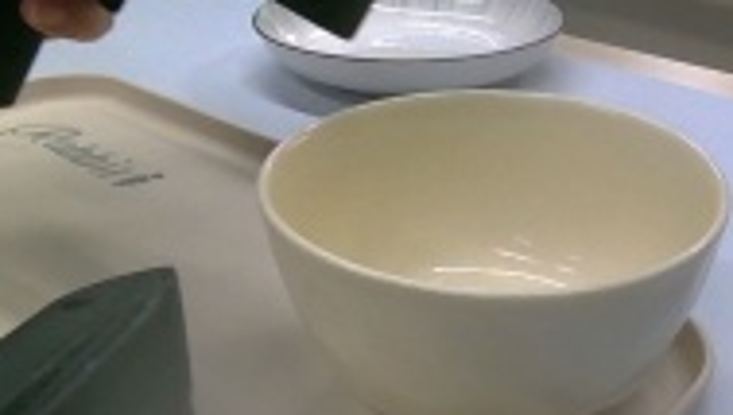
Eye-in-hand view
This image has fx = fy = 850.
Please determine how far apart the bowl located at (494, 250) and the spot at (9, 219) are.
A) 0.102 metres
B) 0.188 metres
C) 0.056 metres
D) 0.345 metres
B
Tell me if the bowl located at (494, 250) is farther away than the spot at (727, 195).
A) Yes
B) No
A
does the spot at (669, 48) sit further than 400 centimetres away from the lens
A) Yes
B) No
B
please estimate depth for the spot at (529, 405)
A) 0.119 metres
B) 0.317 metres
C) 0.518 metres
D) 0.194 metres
D
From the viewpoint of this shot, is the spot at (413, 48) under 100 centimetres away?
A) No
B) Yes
B
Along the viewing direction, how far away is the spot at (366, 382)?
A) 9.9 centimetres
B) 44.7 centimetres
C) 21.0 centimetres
C
